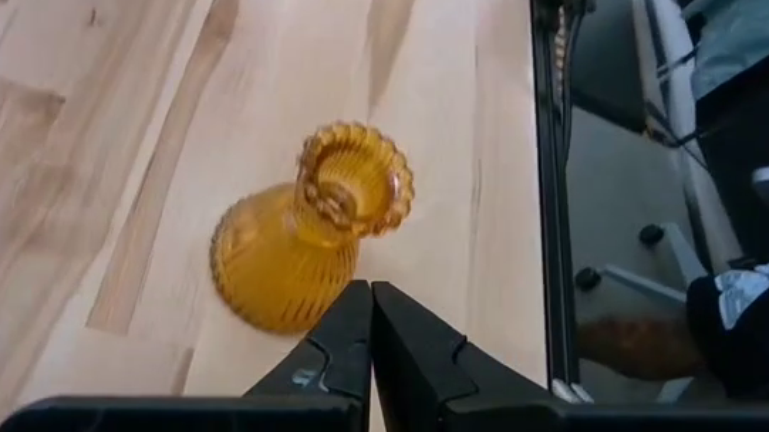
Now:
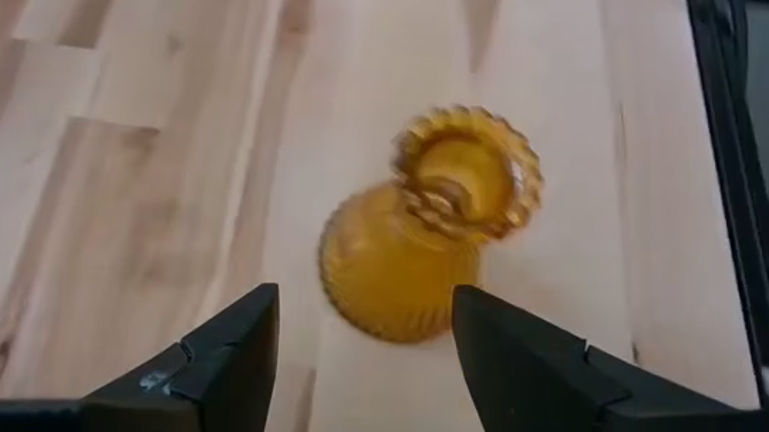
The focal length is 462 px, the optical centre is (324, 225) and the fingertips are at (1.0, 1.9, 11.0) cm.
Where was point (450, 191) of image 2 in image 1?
[339, 196]
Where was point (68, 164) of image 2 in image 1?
out of view
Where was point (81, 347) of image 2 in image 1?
out of view
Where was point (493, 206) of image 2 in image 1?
[375, 208]
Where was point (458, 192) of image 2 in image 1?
[346, 197]
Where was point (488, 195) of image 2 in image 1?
[371, 200]
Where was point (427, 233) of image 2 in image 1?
[317, 224]
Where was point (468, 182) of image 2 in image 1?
[355, 190]
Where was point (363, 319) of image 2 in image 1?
[245, 307]
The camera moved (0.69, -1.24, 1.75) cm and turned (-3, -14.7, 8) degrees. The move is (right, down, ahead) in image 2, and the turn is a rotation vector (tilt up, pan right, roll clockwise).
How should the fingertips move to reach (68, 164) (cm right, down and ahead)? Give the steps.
Match in image 1: out of view, so can't triangulate
Depth by eye ≈ 20.9 cm
Right of the camera = (x - centre x) × depth / focal length = (68 - 324) × 20.9 / 462 = -11.6 cm
Down from the camera = (y - centre y) × depth / focal length = (164 - 225) × 20.9 / 462 = -2.8 cm
Offset = (right, down, depth) - fingertips = (-11.6, -2.8, 20.9) - (1.0, 1.9, 11.0) = (-12.6, -4.7, 9.9) cm
Between the fingers? no
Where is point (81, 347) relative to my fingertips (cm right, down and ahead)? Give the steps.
Match in image 1: out of view, so can't triangulate
Depth by eye ≈ 18.3 cm
Right of the camera = (x - centre x) × depth / focal length = (81 - 324) × 18.3 / 462 = -9.6 cm
Down from the camera = (y - centre y) × depth / focal length = (347 - 225) × 18.3 / 462 = 4.8 cm
Offset = (right, down, depth) - fingertips = (-9.6, 4.8, 18.3) - (1.0, 1.9, 11.0) = (-10.6, 2.9, 7.3) cm
Between the fingers? no
